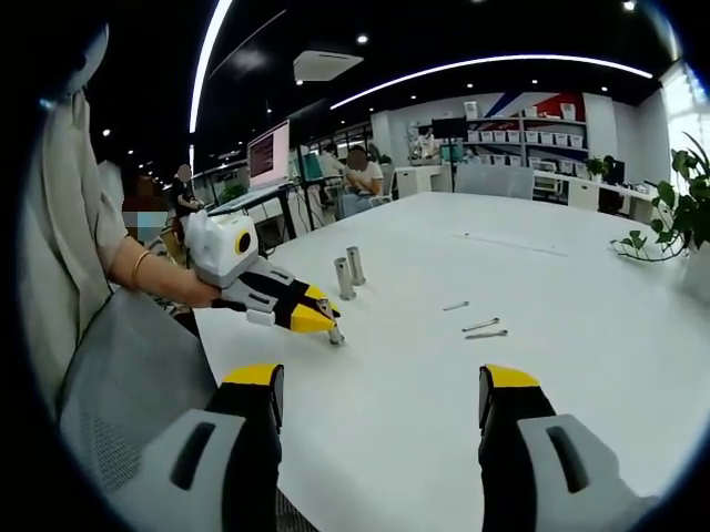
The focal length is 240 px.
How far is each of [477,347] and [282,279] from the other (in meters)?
0.240

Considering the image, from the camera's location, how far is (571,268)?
0.328m

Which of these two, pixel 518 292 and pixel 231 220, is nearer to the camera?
pixel 231 220

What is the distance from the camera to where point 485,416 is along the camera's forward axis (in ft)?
0.250

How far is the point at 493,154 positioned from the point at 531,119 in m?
1.332

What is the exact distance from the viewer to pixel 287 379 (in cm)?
23.0

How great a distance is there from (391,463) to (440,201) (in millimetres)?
998

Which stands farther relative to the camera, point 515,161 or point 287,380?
point 515,161

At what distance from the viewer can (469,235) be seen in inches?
21.45

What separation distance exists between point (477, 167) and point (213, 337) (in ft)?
4.151

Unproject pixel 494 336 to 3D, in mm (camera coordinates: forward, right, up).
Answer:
(243, 147, -83)

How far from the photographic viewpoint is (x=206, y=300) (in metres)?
0.231

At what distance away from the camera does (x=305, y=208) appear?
7.237 feet

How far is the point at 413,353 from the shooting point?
24.7cm

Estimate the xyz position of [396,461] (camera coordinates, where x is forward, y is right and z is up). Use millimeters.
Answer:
(136, 20, -153)

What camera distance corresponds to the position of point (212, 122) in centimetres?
349.1

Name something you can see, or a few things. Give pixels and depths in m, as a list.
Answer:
- standing pins (345, 278): 0.353 m
